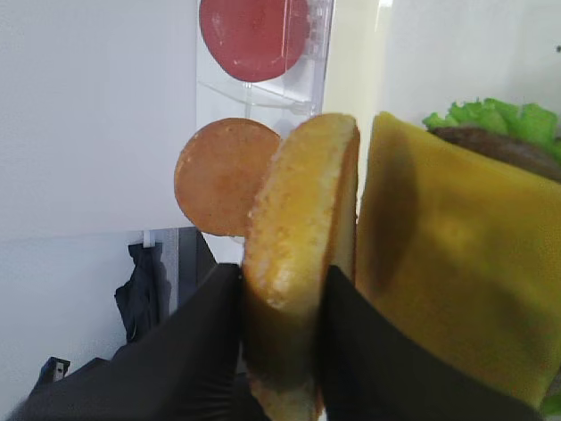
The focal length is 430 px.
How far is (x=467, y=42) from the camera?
0.182m

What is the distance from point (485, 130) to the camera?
0.138 metres

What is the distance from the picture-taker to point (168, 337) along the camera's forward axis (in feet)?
0.261

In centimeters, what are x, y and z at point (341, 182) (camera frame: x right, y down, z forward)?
(1.5, -0.7, 10.9)

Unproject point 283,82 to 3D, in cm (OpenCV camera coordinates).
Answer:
(0.2, -11.1, 37.4)

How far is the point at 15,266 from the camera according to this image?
1.317m

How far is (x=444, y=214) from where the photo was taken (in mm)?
137

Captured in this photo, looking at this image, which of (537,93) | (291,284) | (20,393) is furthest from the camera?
(20,393)

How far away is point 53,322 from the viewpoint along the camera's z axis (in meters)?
1.420

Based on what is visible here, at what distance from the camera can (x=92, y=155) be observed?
713 millimetres

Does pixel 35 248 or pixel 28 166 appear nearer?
pixel 28 166

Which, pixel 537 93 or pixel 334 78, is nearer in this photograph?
pixel 537 93

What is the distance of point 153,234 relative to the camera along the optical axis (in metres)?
1.384

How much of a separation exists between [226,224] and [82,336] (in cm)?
135.8

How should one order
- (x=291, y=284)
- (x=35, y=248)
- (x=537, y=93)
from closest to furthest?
(x=291, y=284) < (x=537, y=93) < (x=35, y=248)

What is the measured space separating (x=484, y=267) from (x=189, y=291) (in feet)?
2.669

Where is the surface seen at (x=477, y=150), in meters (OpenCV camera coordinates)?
(0.058, -0.018, 0.128)

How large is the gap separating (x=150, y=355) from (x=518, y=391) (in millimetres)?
102

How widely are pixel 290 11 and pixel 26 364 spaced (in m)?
1.528

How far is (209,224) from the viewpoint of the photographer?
334 millimetres

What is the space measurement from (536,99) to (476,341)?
89mm

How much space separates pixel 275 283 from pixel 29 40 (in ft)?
2.299

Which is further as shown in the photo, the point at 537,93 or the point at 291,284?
the point at 537,93
